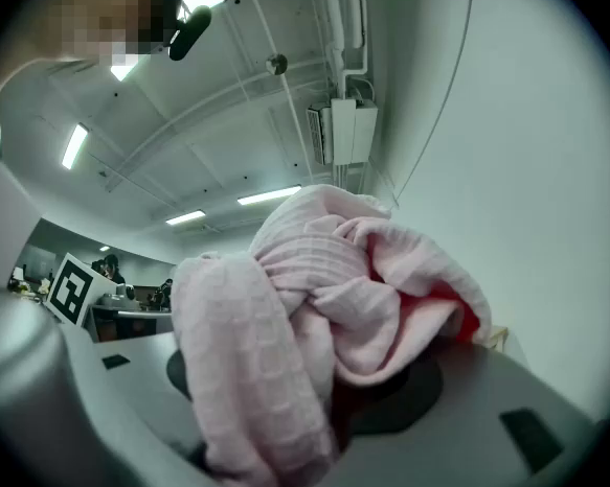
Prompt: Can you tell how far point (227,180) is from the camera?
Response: 118.5in

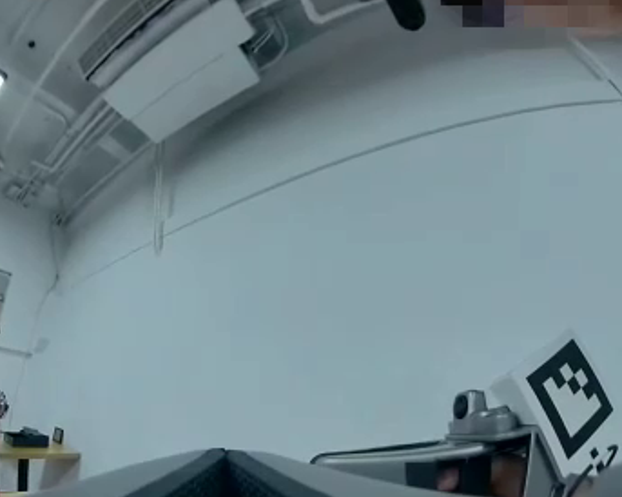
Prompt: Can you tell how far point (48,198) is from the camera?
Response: 84.6in

